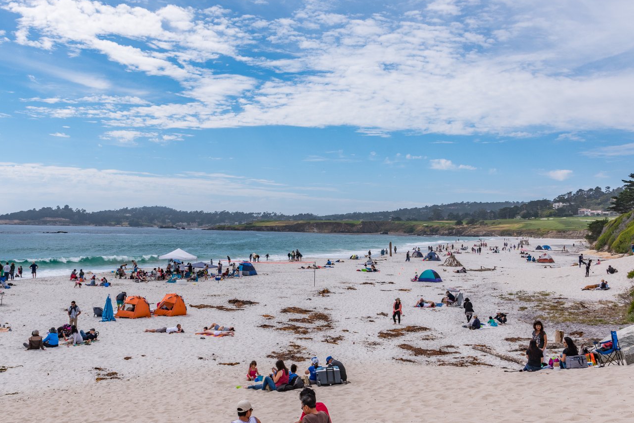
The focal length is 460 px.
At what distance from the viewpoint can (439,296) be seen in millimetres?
31033

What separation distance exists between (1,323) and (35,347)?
544 centimetres

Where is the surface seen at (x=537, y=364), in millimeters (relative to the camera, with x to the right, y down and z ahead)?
(5563, 3883, 13002)

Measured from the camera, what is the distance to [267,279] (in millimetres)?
40632

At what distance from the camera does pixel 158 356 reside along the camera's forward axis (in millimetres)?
15887

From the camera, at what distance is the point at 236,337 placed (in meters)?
18.9

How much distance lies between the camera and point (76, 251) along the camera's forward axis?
3008 inches

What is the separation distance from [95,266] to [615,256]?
54931 mm

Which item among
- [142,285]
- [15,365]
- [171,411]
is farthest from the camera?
[142,285]

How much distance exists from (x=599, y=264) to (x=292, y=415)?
41073mm

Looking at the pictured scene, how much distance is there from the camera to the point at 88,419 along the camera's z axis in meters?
10.1

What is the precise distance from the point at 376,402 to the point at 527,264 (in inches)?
1910

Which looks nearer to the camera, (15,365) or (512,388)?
(512,388)

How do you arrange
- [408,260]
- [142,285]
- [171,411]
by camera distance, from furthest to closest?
[408,260]
[142,285]
[171,411]

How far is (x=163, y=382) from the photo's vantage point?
13104 mm

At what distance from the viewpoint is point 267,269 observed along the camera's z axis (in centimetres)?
4914

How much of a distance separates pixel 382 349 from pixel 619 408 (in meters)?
9.21

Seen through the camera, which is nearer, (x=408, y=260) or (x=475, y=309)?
(x=475, y=309)

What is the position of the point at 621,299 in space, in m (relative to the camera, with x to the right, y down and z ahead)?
(14.29, 4.06, 24.21)

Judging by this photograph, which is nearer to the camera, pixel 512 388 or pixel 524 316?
pixel 512 388

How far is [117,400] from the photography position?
1147 centimetres

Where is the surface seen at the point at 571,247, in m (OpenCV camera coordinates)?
(41.73, 5.73, 82.91)

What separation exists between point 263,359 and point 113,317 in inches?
372
